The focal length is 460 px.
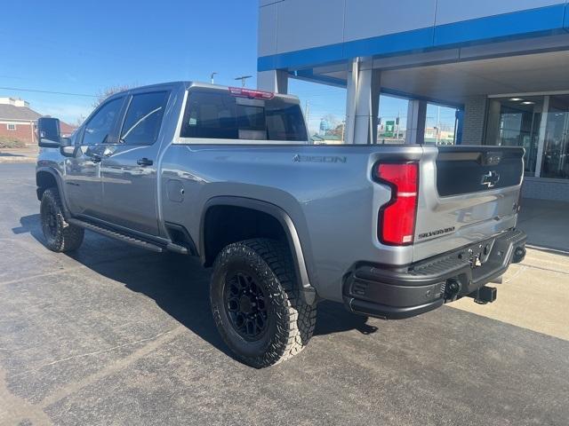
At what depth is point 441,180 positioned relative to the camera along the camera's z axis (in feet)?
8.95

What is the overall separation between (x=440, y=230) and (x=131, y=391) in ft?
7.19

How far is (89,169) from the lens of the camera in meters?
5.14

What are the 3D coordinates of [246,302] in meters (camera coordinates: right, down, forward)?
(-0.28, 0.65, 3.35)

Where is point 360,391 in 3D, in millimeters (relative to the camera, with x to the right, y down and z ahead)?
(495, 1167, 3000)

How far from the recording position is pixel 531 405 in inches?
114

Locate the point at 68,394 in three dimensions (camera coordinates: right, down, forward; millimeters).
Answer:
(-1359, 1141, 2891)

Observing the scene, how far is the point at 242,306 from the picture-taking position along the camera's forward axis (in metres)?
3.39

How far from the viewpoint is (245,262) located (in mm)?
3191

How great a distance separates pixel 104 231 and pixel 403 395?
350 centimetres

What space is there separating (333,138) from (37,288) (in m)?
9.63

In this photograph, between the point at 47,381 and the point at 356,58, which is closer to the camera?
the point at 47,381

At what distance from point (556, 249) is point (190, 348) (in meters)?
5.88

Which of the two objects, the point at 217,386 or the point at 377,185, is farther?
the point at 217,386

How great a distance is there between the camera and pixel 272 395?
9.68ft

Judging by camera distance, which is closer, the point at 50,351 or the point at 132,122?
the point at 50,351

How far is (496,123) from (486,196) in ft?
43.2

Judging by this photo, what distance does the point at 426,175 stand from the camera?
8.48ft

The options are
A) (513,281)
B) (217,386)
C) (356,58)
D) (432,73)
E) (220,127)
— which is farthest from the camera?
(432,73)

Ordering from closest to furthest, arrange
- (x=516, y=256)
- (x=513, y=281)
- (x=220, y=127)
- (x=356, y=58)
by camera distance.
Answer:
(x=516, y=256), (x=220, y=127), (x=513, y=281), (x=356, y=58)

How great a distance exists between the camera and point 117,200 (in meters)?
4.68

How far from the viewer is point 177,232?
4043 mm

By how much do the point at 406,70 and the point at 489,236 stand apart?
814cm
